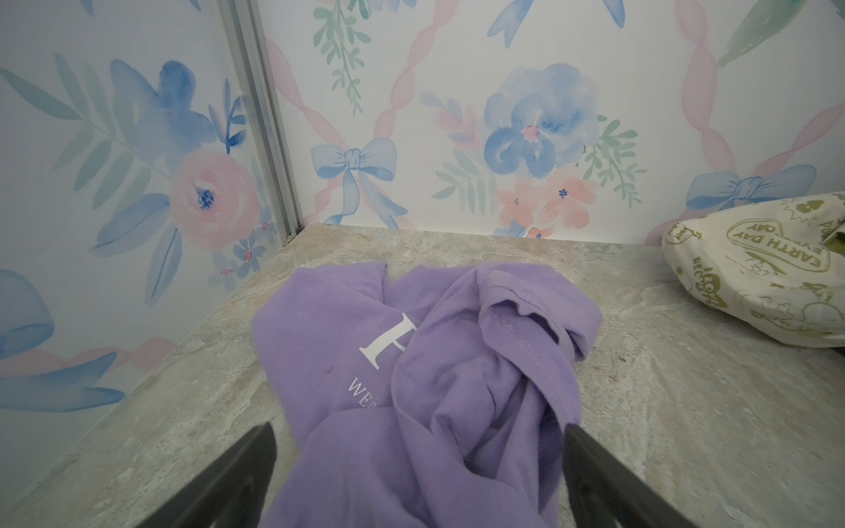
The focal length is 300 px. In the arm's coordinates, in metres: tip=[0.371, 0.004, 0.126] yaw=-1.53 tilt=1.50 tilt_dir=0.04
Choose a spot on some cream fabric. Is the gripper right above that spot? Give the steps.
Cream fabric: at (754, 283)
Spot straight below the gripper: below the image
Gap right in the image ≈ 0.316 m
Gap up in the image ≈ 0.171 m
Image right, in the arm's axes = (cos(yaw), sin(yaw)) = (cos(-1.53), sin(-1.53)) = (0.041, -0.999)
Image up, in the arm's axes = (-sin(yaw), cos(yaw)) = (0.999, 0.041)
Move = gap right × image right + gap up × image up = 0.316 × (0.041, -0.999) + 0.171 × (0.999, 0.041) = (0.184, -0.309) m
Goal = tip + move = (0.371, 0.004) + (0.184, -0.309) = (0.555, -0.305) m
Length of the move = √(0.184² + (-0.309)²) = 0.360 m
Lined up (within 0.02 m)? 0.360 ≥ 0.02, so no
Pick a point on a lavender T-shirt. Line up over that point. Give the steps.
Lavender T-shirt: at (320, 329)
Spot straight below the gripper: below the image
Gap right in the image ≈ -0.080 m
Gap up in the image ≈ 0.139 m
Image right, in the arm's axes = (cos(yaw), sin(yaw)) = (cos(-1.53), sin(-1.53)) = (0.041, -0.999)
Image up, in the arm's axes = (-sin(yaw), cos(yaw)) = (0.999, 0.041)
Move = gap right × image right + gap up × image up = -0.080 × (0.041, -0.999) + 0.139 × (0.999, 0.041) = (0.136, 0.086) m
Goal = tip + move = (0.371, 0.004) + (0.136, 0.086) = (0.507, 0.090) m
Length of the move = √(0.136² + 0.086²) = 0.161 m
Lined up before moving (within 0.02 m)? 0.161 ≥ 0.02, so no
